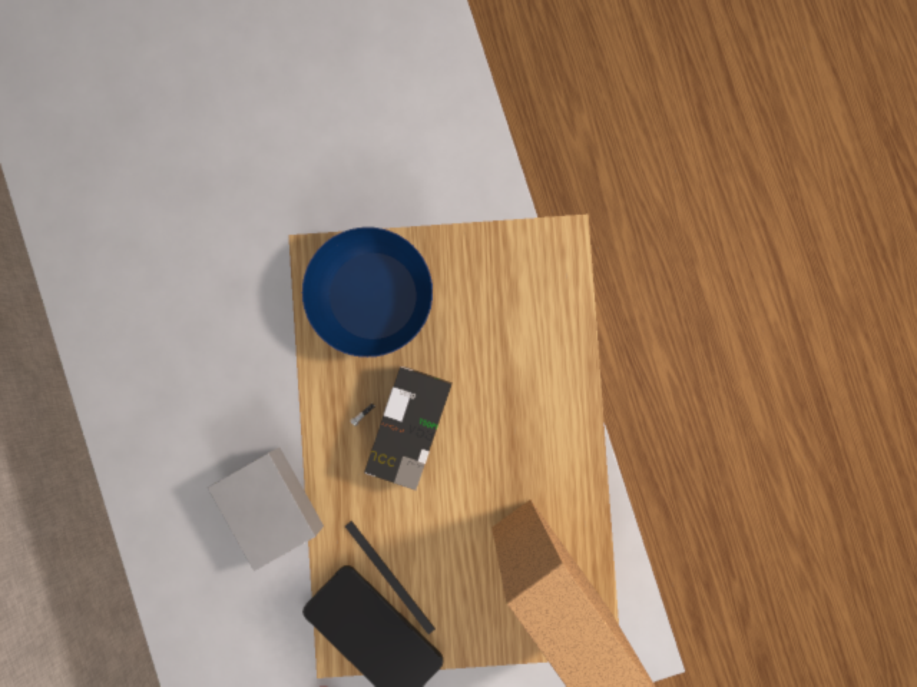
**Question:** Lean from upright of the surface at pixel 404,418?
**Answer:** approx. 90°

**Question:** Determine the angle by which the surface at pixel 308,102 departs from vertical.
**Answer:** approx. 90°

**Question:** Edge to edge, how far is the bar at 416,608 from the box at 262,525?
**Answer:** approx. 2 cm

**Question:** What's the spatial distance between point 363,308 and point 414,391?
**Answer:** approx. 11 cm

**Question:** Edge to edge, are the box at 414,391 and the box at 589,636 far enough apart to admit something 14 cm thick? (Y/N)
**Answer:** N

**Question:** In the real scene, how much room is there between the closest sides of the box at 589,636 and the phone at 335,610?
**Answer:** approx. 12 cm

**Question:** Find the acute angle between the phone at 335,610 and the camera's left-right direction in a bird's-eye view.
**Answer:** approx. 44°

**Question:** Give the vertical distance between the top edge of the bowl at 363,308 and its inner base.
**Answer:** approx. 4 cm

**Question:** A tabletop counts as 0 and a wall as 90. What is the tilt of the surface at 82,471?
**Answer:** approx. 90°

